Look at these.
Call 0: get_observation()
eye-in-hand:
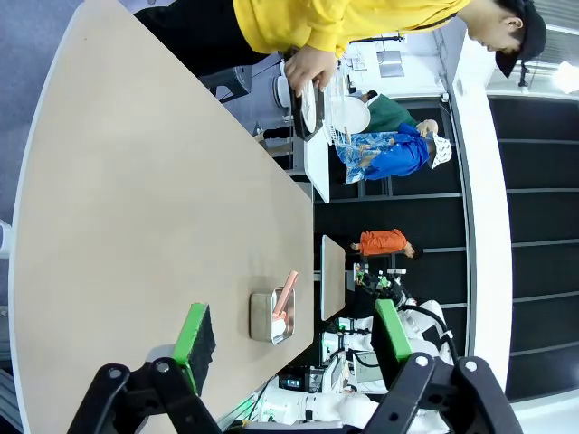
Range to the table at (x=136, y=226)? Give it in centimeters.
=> 36.9 centimeters
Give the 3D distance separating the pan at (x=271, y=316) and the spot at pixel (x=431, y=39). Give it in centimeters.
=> 401.8 centimeters
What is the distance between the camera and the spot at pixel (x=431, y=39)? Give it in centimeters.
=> 332.8 centimeters
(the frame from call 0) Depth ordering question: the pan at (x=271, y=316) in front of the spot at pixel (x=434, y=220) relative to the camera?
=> Yes
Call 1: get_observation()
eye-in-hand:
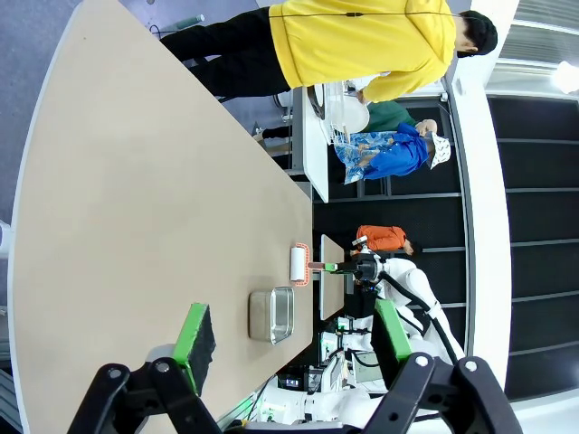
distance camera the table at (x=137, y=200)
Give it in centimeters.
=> 37.3 centimeters
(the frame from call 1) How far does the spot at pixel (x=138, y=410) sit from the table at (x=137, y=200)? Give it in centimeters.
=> 32.6 centimeters
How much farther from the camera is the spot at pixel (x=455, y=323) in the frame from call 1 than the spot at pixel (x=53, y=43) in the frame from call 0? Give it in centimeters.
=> 215.1 centimeters
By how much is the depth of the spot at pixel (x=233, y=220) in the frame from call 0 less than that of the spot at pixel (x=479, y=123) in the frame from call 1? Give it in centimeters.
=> 253.1 centimeters
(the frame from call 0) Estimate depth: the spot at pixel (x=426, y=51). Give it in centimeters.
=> 332.4 centimeters
